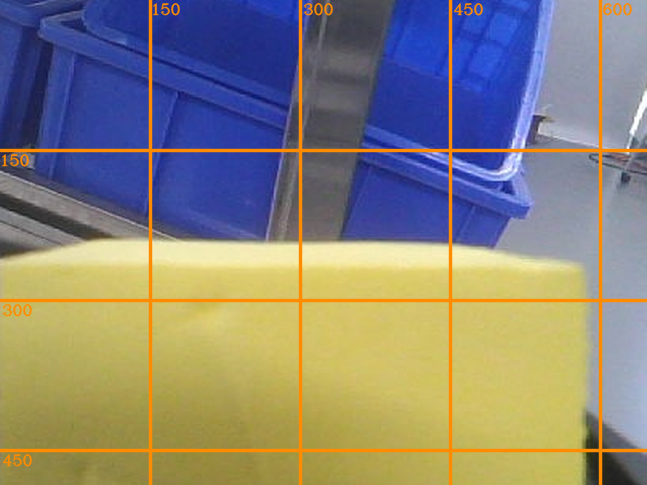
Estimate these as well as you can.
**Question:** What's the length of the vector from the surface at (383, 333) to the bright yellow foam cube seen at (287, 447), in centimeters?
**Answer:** 1.4

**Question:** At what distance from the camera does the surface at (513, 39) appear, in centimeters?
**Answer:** 94.2

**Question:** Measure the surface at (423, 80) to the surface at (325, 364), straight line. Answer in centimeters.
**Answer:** 96.0

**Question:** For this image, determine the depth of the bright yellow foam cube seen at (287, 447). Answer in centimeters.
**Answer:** 7.6

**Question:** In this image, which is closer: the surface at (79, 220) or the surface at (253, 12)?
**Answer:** surface at (79, 220)

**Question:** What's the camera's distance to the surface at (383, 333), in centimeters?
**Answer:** 7.4

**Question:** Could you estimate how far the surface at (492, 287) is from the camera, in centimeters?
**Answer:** 7.5

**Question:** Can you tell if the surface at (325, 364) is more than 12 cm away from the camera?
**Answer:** Nope

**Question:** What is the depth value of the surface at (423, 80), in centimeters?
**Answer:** 100.2

